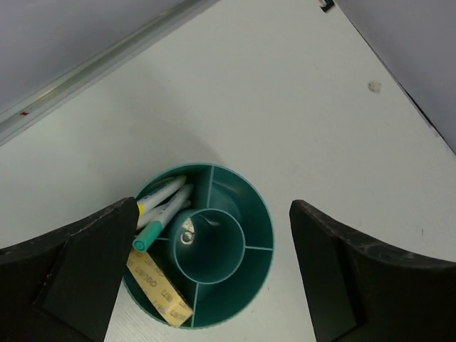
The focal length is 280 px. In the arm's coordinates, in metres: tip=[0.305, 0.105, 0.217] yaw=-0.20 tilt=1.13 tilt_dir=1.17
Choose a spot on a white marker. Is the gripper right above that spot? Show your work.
White marker: at (169, 187)
Spot straight below the gripper: (170, 216)
Gap right in the image ≈ 0.002 m
Gap up in the image ≈ 0.029 m
Image right, in the arm's axes = (cos(yaw), sin(yaw)) = (cos(-0.20), sin(-0.20)) = (0.980, -0.199)
Image up, in the arm's axes = (-sin(yaw), cos(yaw)) = (0.199, 0.980)
Move = gap right × image right + gap up × image up = 0.002 × (0.980, -0.199) + 0.029 × (0.199, 0.980) = (0.008, 0.028) m
Goal = tip + move = (0.305, 0.105) + (0.008, 0.028) = (0.313, 0.133) m
Distance to move = √(0.008² + 0.028²) = 0.029 m
Lined up (within 0.02 m)? 0.029 ≥ 0.02, so no
